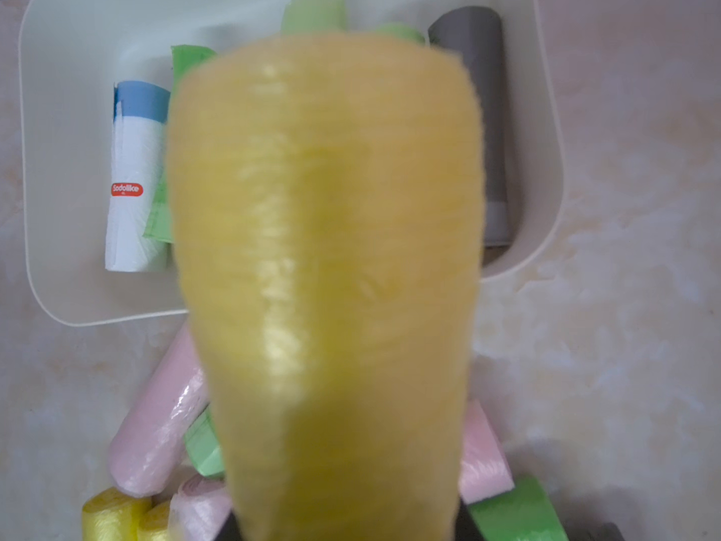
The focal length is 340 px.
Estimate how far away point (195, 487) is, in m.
0.253
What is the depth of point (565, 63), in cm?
24.5
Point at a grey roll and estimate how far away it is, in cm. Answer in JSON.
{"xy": [469, 32], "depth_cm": 22.1}
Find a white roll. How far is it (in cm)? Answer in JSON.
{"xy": [134, 254], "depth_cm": 27.1}
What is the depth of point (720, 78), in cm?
22.3
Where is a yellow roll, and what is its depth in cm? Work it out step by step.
Position in the image: (114, 512)
Edge pixels: (82, 520), (140, 520)
Size in pixels = 140 − 82 = 58 px
Real size ≈ 4.6 cm
Distance from the camera = focal length × real size / size in pixels = 340 × 4.6 / 58 = 27.0 cm
